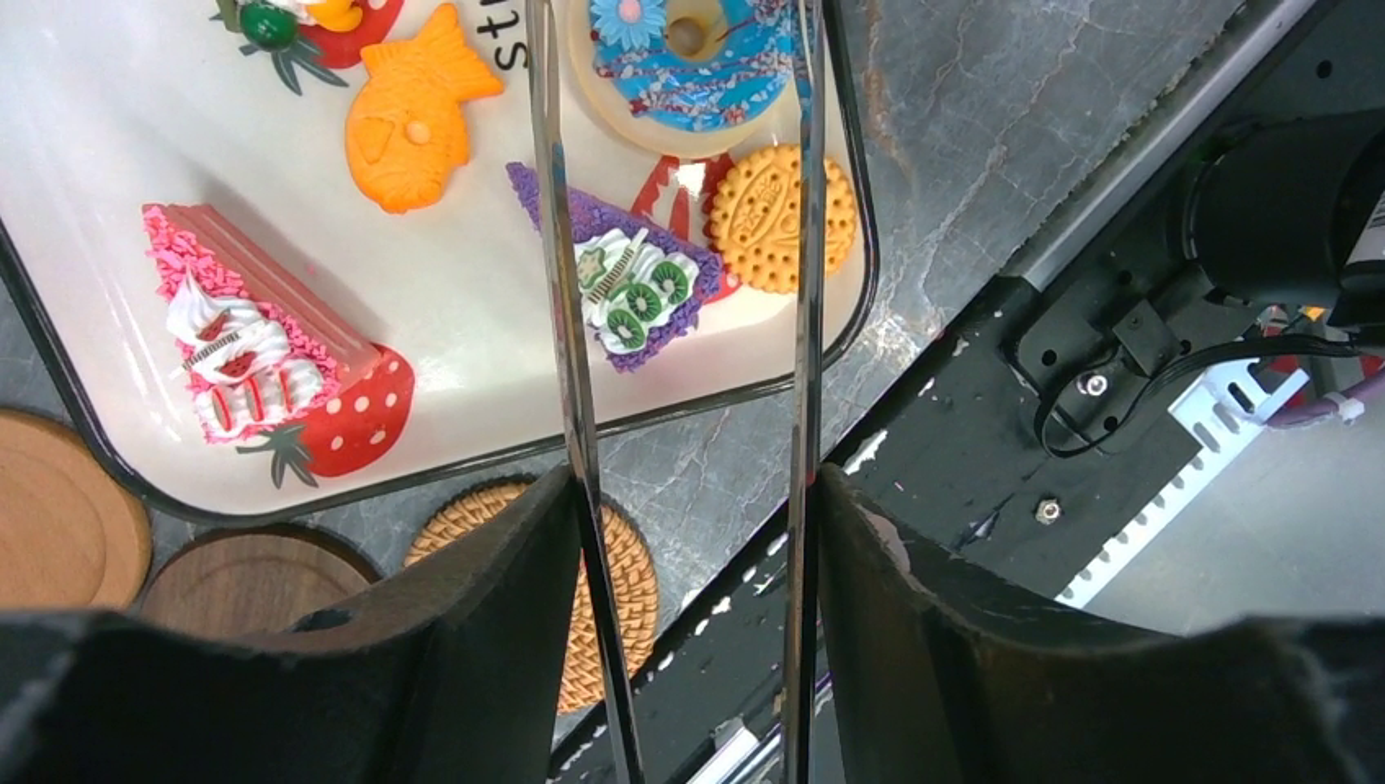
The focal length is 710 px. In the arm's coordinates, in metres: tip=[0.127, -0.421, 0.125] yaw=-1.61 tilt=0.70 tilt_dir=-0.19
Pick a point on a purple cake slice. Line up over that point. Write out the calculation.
Purple cake slice: at (598, 216)
Spot straight below the gripper: (663, 394)
Offset right in the image ≈ -0.019 m
Offset up in the image ≈ 0.059 m
Image right, in the arm's axes = (cos(yaw), sin(yaw)) = (cos(-1.61), sin(-1.61)) = (-0.039, -0.999)
Image up, in the arm's axes = (-sin(yaw), cos(yaw)) = (0.999, -0.039)
Move = offset right × image right + offset up × image up = -0.019 × (-0.039, -0.999) + 0.059 × (0.999, -0.039) = (0.060, 0.017) m
Target = tip + move = (0.127, -0.421) + (0.060, 0.017) = (0.187, -0.404) m
Length of the move = √(0.060² + 0.017²) = 0.062 m
Lined up to begin with (within 0.02 m)? 0.062 ≥ 0.02, so no
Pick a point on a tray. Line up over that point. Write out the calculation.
Tray: at (160, 118)
Spot straight below the gripper: (663, 394)
Offset right in the image ≈ -0.153 m
Offset up in the image ≈ 0.091 m
Image right, in the arm's axes = (cos(yaw), sin(yaw)) = (cos(-1.61), sin(-1.61)) = (-0.039, -0.999)
Image up, in the arm's axes = (-sin(yaw), cos(yaw)) = (0.999, -0.039)
Move = offset right × image right + offset up × image up = -0.153 × (-0.039, -0.999) + 0.091 × (0.999, -0.039) = (0.097, 0.149) m
Target = tip + move = (0.127, -0.421) + (0.097, 0.149) = (0.224, -0.272) m
Length of the move = √(0.097² + 0.149²) = 0.178 m
Lined up to begin with (within 0.02 m)? 0.178 ≥ 0.02, so no
